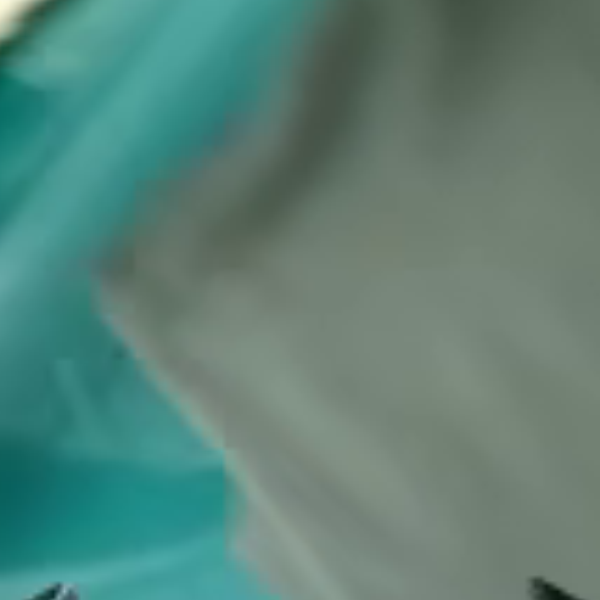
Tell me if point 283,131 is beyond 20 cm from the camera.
yep
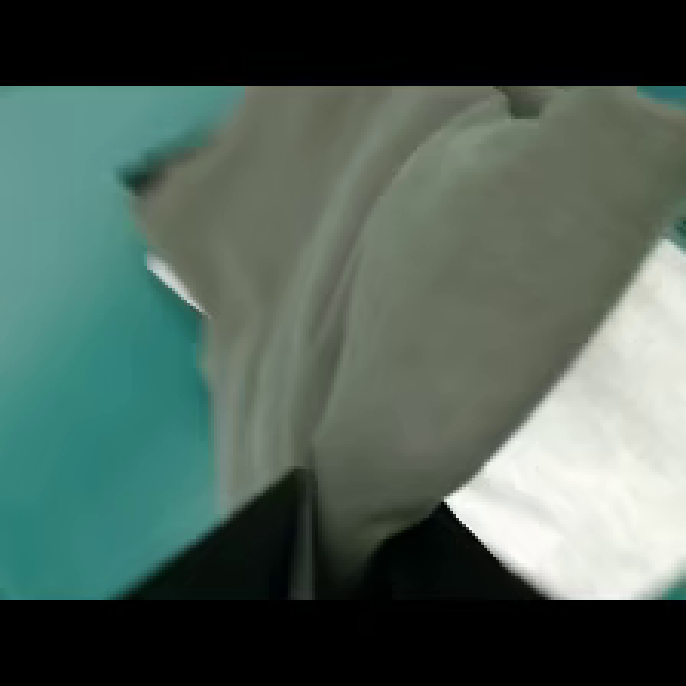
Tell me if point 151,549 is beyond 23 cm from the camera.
yep
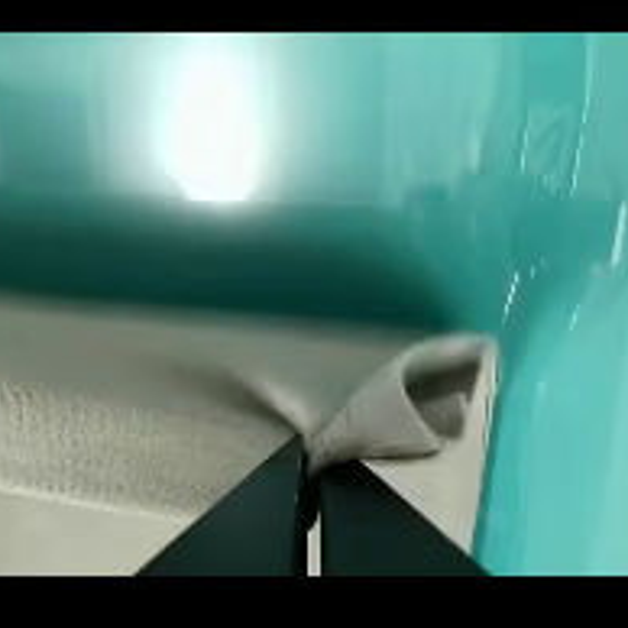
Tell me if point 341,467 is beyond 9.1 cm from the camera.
yep
